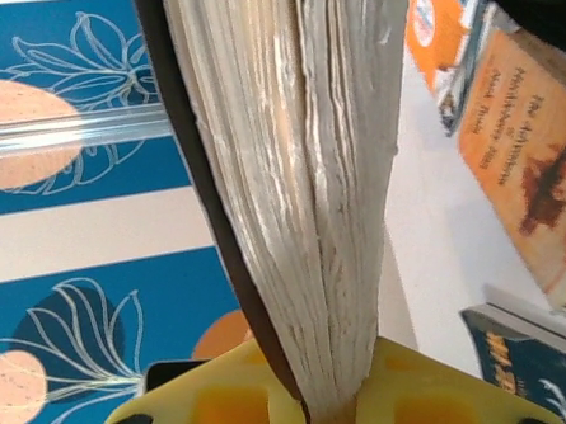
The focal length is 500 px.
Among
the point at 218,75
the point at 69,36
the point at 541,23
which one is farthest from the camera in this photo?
the point at 69,36

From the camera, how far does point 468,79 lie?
377 millimetres

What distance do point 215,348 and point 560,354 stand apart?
52.4 centimetres

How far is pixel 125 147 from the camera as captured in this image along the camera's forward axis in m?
0.856

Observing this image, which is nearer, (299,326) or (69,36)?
(299,326)

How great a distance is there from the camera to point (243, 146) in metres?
0.062

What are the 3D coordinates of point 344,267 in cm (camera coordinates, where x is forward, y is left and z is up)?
(6.7, -0.8, -0.7)

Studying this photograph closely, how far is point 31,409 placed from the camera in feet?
2.362

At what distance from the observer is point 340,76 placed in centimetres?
6.0

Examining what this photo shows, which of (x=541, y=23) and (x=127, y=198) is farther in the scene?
(x=127, y=198)

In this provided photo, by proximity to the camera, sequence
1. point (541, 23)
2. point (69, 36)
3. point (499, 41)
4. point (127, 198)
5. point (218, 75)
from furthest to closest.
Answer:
point (127, 198), point (69, 36), point (499, 41), point (541, 23), point (218, 75)

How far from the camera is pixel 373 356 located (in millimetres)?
79

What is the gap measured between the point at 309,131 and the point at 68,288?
2.601 ft

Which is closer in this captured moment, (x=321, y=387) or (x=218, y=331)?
(x=321, y=387)

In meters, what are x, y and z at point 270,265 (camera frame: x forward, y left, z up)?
(0.067, 0.002, -0.007)

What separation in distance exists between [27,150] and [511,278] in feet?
2.538

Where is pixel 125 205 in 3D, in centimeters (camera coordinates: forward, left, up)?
(82.2, 25.0, 1.2)

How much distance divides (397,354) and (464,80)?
13.79 inches

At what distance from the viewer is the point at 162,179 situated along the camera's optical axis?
0.839 meters

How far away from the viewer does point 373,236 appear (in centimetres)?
6.8

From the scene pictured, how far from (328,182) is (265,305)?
19mm

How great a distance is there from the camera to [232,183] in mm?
64
